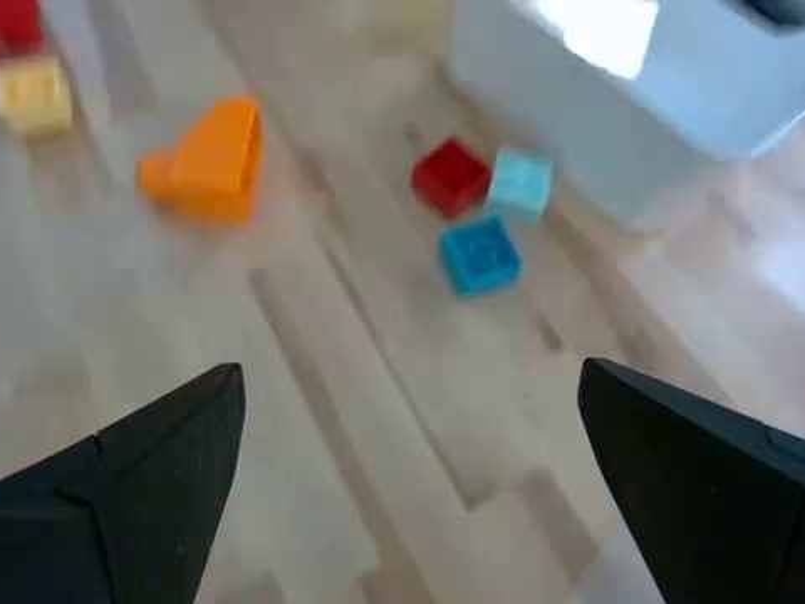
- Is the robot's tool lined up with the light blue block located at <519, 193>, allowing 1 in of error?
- Nope
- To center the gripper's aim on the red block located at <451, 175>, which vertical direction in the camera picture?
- Up
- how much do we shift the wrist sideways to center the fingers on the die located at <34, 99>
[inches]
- Left 7.9 in
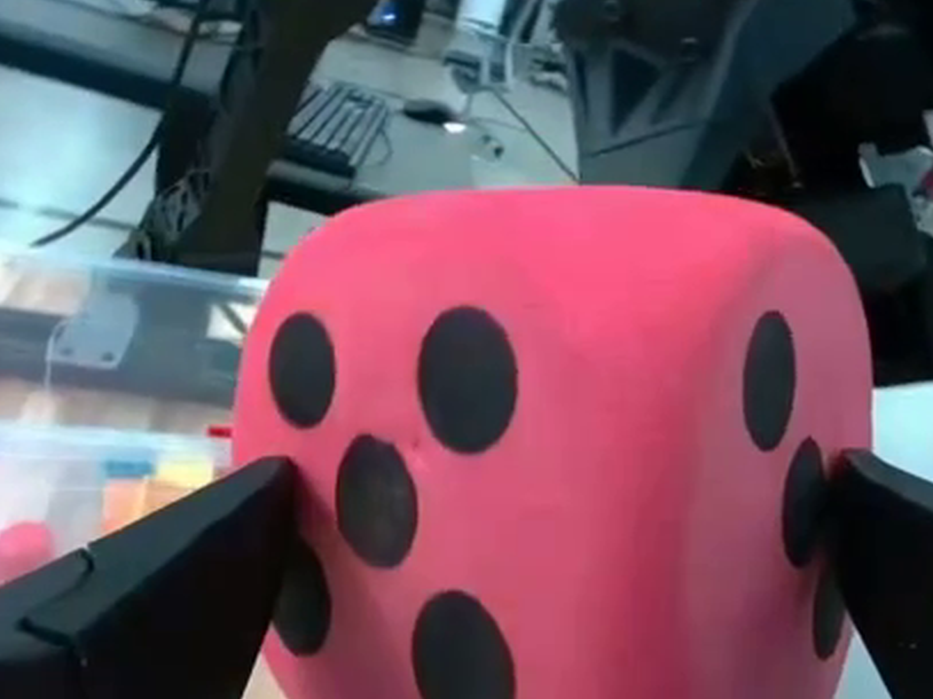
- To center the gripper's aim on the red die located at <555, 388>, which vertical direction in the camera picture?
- Up
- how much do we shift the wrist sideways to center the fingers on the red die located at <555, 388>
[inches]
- Left 0.1 in
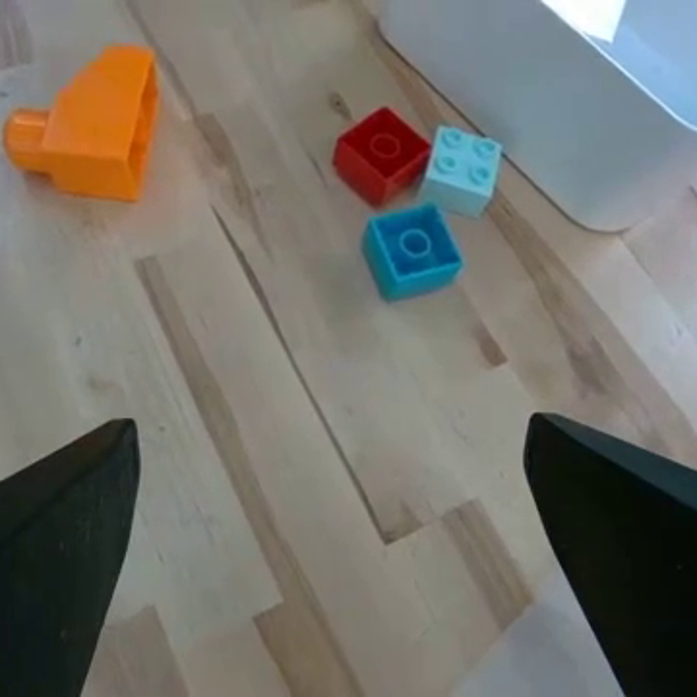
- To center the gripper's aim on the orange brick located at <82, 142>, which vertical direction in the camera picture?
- Up
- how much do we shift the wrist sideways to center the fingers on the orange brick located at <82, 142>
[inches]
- Left 3.8 in
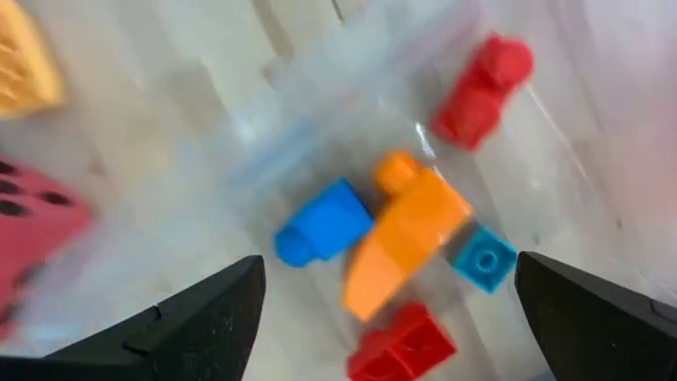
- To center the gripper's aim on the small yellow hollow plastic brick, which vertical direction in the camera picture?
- Up
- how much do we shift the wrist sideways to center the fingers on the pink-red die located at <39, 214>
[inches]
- Left 7.6 in
